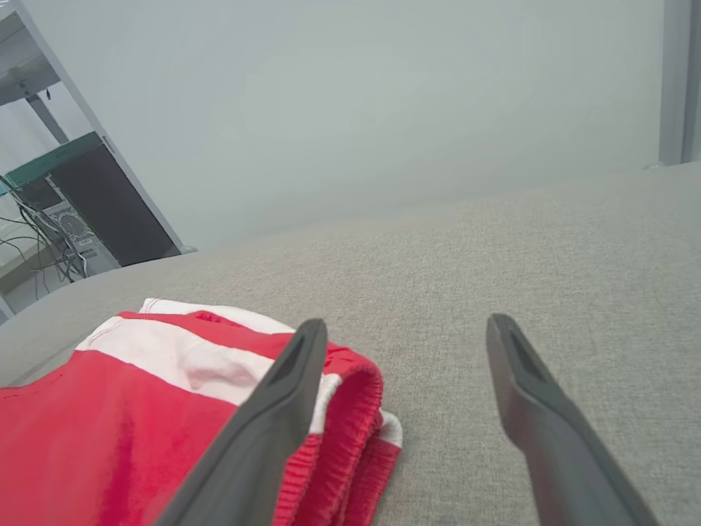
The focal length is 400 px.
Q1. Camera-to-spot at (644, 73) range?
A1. That's 50.6 centimeters.

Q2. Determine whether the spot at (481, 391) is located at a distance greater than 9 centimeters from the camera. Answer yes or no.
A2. yes

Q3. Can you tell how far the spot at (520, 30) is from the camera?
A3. Around 53.6 centimeters.

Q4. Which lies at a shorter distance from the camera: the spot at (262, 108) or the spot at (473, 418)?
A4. The spot at (473, 418) is closer to the camera.

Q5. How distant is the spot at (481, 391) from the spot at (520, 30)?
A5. roughly 54.3 centimeters

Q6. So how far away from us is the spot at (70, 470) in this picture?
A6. It's about 20.5 centimeters away.

